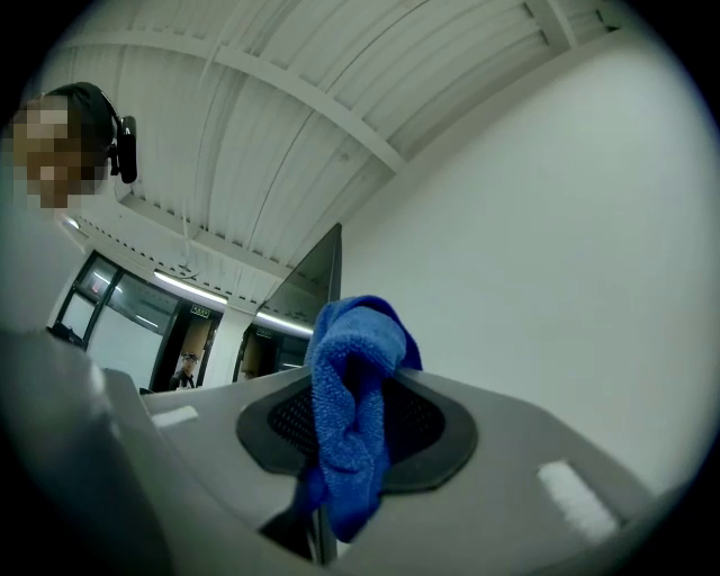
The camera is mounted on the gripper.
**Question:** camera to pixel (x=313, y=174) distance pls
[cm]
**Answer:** Around 122.4 centimetres.

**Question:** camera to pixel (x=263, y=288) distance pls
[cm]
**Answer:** Around 262.2 centimetres.

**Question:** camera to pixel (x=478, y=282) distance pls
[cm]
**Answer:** Around 47.5 centimetres.

